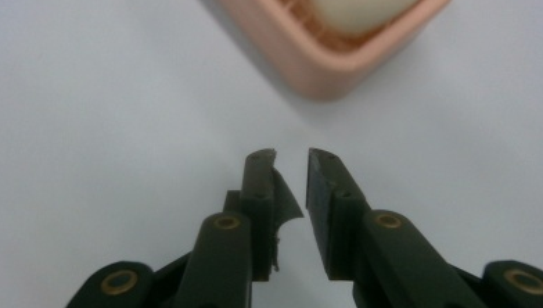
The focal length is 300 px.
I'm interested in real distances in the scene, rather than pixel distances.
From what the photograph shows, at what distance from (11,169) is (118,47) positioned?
0.075 meters

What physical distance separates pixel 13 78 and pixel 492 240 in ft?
0.811

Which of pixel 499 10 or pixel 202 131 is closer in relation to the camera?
pixel 202 131

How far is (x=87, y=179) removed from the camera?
0.138m

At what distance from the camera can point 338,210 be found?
78 millimetres

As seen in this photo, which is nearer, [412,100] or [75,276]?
[75,276]

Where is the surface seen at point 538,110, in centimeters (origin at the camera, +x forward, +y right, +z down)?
(16.3, 14.1, -2.3)

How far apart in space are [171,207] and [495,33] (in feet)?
0.632

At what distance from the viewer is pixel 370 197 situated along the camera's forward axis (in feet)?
0.490

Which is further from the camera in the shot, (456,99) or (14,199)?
(456,99)

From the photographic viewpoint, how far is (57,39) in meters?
0.143

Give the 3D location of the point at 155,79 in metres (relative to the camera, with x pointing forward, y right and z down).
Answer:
(0.145, -0.057, -0.036)

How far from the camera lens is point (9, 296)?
0.129 meters

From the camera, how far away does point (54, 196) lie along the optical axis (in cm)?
13.5

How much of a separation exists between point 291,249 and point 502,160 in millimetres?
118

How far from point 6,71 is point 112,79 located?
0.050m

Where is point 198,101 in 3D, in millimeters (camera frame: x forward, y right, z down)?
(146, -36, -25)

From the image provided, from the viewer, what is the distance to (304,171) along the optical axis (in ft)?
0.484

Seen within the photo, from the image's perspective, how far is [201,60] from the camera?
148 mm

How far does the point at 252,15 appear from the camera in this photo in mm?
136

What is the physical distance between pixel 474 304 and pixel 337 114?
111mm
